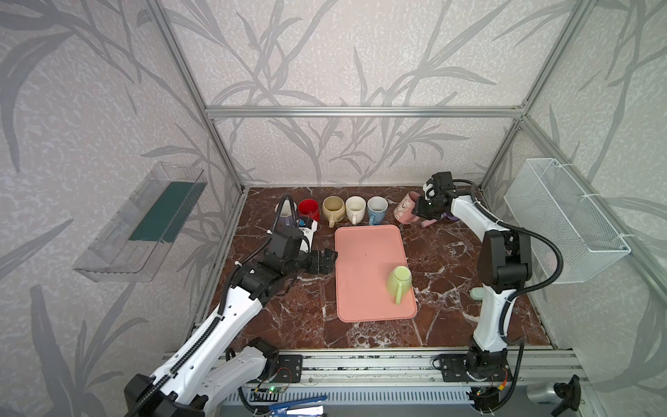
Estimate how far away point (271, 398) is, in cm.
73.5
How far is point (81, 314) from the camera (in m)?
0.548
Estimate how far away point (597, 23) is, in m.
0.706
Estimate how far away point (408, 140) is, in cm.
109.8
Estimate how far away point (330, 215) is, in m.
1.035
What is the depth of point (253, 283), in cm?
49.8
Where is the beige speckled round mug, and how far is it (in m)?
(332, 207), 1.106 m
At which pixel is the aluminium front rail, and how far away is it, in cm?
(380, 376), 74.4 cm
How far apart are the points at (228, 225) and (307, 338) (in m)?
0.630
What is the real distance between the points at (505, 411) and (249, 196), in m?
1.204
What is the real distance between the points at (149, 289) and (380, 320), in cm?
69.8
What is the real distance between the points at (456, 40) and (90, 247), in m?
1.124
